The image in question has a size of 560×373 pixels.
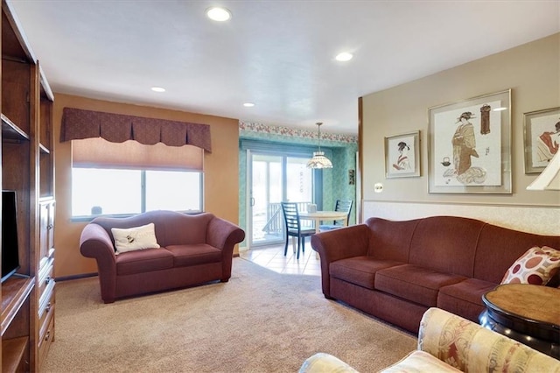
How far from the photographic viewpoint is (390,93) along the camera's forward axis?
12.2 ft

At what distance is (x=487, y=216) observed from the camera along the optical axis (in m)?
2.85

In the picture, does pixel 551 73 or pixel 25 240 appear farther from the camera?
pixel 551 73

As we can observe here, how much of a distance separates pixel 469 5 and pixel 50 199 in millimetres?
3348

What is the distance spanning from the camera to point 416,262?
3.04 m

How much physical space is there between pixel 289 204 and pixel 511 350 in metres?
4.72

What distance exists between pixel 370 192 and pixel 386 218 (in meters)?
0.41

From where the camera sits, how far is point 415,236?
3.14 m

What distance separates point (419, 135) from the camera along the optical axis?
341 centimetres

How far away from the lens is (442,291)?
7.63 feet

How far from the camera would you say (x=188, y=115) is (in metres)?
4.88

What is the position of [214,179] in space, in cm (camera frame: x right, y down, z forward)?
(-110, -11, 514)

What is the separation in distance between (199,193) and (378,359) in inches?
147

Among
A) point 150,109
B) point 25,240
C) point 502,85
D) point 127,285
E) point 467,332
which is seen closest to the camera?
point 467,332

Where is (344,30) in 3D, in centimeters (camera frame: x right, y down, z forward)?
(49, -119, 234)

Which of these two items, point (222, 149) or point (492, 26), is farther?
point (222, 149)

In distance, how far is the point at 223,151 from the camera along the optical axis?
5.23m

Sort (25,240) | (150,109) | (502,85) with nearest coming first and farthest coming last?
(25,240), (502,85), (150,109)

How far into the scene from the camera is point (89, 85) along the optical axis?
3.64 meters

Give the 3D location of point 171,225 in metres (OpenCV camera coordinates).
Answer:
(-1.49, 0.54, 4.21)

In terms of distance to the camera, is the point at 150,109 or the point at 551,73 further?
the point at 150,109

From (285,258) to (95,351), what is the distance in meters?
3.42

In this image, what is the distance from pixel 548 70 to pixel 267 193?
4896 mm
